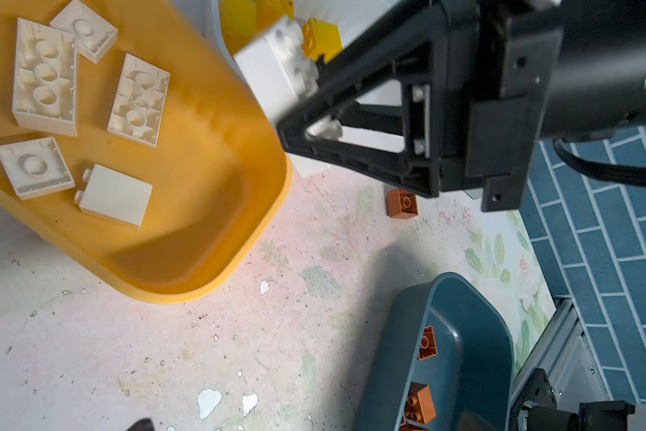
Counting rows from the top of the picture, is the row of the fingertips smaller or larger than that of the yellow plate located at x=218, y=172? larger
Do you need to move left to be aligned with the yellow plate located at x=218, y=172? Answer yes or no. yes
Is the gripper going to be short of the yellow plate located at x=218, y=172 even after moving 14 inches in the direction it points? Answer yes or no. no
